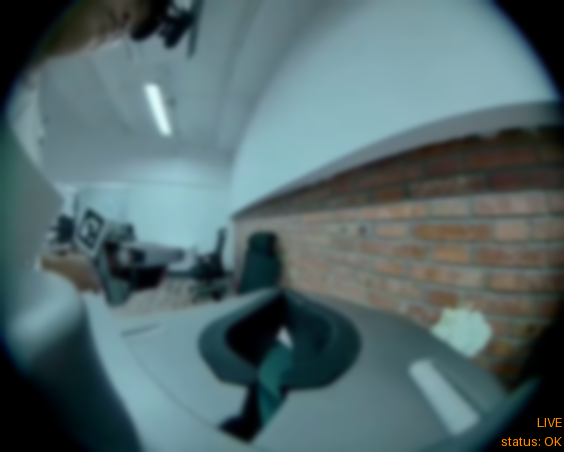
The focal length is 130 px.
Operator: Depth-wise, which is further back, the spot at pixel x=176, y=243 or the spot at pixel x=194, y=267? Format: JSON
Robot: {"value": "spot at pixel x=176, y=243"}
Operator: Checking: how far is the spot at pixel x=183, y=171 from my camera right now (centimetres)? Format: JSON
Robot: {"value_cm": 257}
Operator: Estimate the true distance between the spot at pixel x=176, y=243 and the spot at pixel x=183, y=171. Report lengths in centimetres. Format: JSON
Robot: {"value_cm": 170}
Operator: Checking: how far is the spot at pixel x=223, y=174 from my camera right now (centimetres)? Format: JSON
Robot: {"value_cm": 300}
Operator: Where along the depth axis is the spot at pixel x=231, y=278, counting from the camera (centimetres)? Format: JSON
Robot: {"value_cm": 276}
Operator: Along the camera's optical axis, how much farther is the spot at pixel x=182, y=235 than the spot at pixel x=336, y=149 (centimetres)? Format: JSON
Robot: {"value_cm": 219}
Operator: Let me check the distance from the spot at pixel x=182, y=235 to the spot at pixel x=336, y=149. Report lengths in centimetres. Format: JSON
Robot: {"value_cm": 334}
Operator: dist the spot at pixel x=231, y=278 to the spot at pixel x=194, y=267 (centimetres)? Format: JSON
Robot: {"value_cm": 99}
